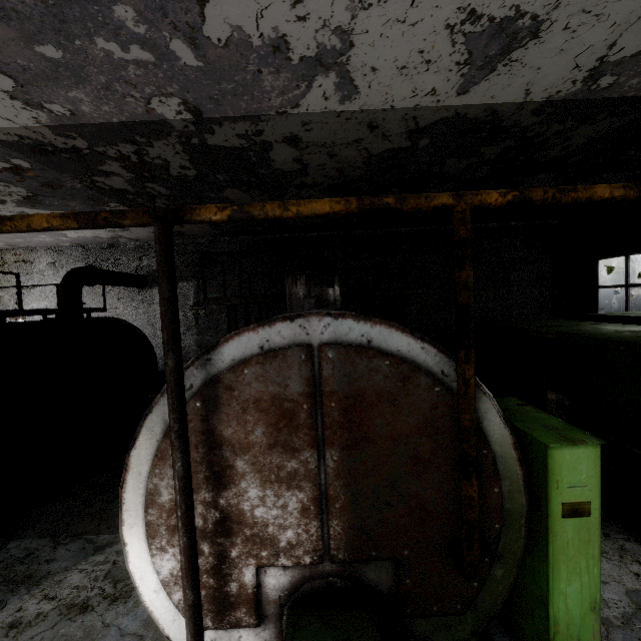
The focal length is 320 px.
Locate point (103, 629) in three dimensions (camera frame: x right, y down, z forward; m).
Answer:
(-2.64, 3.76, 3.90)

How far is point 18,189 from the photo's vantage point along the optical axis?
771 cm

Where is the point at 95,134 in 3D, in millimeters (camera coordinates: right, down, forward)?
(-3872, -3200, 5520)

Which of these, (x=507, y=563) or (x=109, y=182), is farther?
(x=109, y=182)

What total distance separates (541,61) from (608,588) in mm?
6943

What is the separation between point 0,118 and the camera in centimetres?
494

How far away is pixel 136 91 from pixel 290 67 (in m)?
2.21

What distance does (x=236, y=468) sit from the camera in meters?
2.77

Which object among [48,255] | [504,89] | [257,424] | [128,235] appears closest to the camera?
[257,424]

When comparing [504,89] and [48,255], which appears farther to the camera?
[48,255]

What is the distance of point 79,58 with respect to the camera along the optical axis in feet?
12.7

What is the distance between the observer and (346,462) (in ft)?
9.11

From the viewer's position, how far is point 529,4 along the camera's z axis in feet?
11.3

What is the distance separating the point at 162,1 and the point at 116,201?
699 cm

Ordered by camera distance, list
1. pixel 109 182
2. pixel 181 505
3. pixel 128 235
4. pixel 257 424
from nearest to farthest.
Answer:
pixel 181 505 → pixel 257 424 → pixel 109 182 → pixel 128 235

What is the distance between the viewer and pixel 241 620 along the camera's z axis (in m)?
2.85

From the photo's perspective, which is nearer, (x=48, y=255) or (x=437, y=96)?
(x=437, y=96)

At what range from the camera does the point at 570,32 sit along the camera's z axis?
12.7 feet

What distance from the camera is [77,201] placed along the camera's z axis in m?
8.73

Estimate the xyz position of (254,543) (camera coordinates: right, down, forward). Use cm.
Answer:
(-58, 195, 281)

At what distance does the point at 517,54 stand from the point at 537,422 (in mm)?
4609

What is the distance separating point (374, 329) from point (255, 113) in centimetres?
443

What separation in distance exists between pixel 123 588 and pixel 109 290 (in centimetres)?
1286
